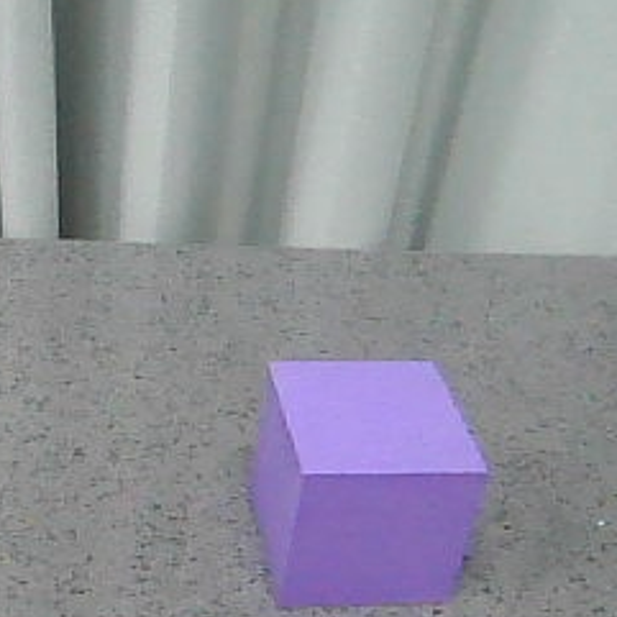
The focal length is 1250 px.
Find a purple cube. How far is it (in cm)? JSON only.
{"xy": [372, 474], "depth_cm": 39.0}
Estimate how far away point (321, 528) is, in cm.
40.2
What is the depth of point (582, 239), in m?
0.64
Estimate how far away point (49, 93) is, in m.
0.58
